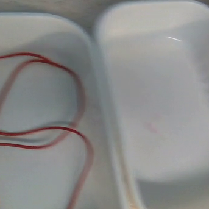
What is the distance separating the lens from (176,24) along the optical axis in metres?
0.309

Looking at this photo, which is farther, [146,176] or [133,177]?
[146,176]

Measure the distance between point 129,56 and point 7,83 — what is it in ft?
0.506

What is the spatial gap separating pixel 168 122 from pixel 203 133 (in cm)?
4.8

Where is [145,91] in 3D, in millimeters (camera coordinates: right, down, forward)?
(52, -16, 302)

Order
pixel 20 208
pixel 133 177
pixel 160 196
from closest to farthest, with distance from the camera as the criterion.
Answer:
pixel 133 177
pixel 20 208
pixel 160 196

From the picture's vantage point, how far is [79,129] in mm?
269

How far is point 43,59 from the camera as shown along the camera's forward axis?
0.287 metres

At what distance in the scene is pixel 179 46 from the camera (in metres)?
0.330

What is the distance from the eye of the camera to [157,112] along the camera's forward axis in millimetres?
296

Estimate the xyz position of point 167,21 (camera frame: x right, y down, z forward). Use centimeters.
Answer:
(8.1, -10.7, 30.4)

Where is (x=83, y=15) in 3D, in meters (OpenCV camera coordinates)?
(-0.028, -0.122, 0.326)

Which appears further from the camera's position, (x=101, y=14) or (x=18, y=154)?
(x=101, y=14)

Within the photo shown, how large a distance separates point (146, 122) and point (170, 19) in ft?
0.444

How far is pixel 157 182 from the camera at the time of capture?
268 mm

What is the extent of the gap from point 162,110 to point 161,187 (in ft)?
0.306

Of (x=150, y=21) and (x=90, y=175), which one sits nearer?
(x=90, y=175)

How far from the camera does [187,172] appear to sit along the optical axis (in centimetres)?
27.9

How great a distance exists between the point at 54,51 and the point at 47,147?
4.40 inches

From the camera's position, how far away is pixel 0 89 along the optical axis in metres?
0.267

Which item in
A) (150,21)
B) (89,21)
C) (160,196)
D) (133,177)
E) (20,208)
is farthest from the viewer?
(89,21)

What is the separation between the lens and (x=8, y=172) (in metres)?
0.242

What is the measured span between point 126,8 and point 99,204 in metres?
0.216
